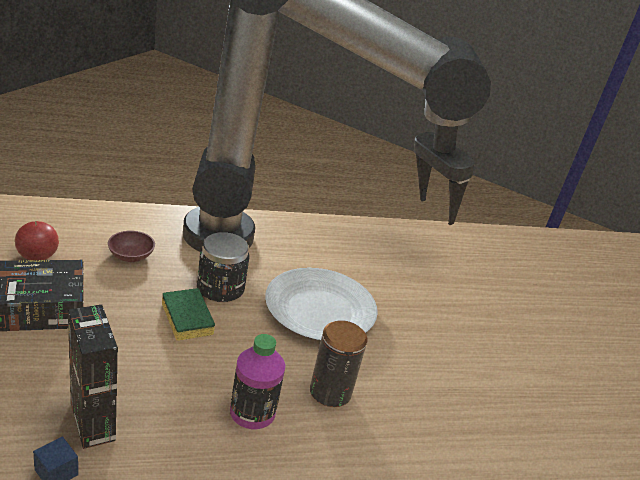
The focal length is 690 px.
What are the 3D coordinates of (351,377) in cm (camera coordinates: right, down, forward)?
(4.6, 20.1, 101.2)

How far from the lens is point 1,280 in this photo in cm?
106.4

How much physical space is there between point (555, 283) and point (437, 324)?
1.114ft

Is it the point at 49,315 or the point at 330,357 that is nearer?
the point at 330,357

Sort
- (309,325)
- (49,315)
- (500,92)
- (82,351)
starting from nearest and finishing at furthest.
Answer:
(82,351), (49,315), (309,325), (500,92)

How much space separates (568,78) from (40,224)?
9.777 feet

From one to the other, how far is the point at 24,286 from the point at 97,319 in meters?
0.27

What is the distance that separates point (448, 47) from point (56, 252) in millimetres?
768

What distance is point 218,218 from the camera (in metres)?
1.29

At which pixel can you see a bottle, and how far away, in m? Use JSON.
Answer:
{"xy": [257, 384], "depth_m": 0.932}

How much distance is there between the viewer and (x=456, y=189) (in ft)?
4.06

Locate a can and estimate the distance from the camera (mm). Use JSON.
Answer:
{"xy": [338, 363], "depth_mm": 988}

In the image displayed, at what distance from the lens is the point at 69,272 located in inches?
43.63

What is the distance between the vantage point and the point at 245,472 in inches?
36.16

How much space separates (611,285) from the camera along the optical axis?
4.833ft

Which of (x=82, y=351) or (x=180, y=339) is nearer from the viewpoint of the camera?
(x=82, y=351)

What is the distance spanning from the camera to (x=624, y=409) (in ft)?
3.79

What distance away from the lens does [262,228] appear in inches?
55.75

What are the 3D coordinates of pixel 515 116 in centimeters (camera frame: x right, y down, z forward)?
(104.4, -66.0, 368.9)
